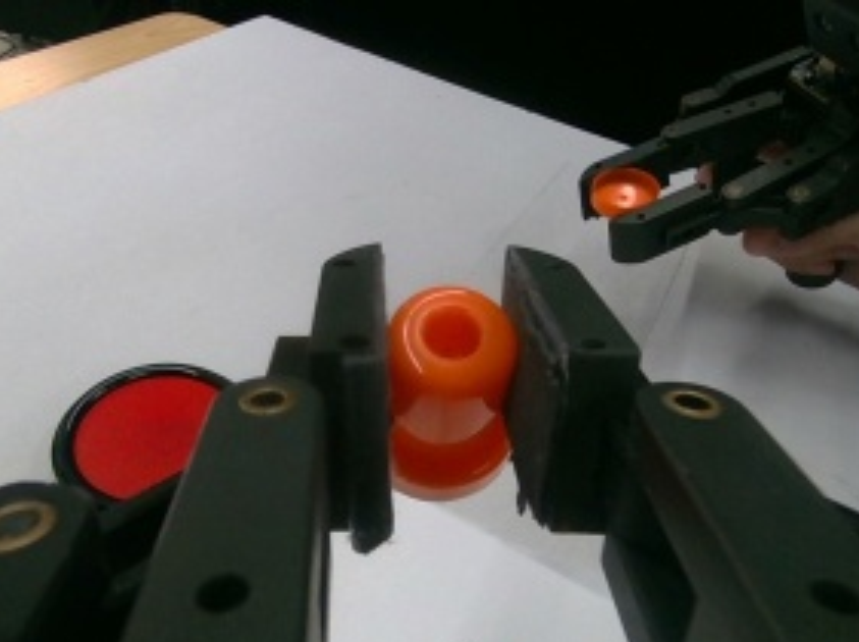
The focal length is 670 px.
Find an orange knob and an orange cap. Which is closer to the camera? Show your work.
Orange knob: pixel (453, 343), depth ≈ 9.9 cm
Orange cap: pixel (625, 188), depth ≈ 26.9 cm
Compare the depths: 9.9 < 26.9
Closer to the camera: orange knob
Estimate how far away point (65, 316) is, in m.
0.280
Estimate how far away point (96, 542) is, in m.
0.059
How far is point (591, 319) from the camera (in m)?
0.086
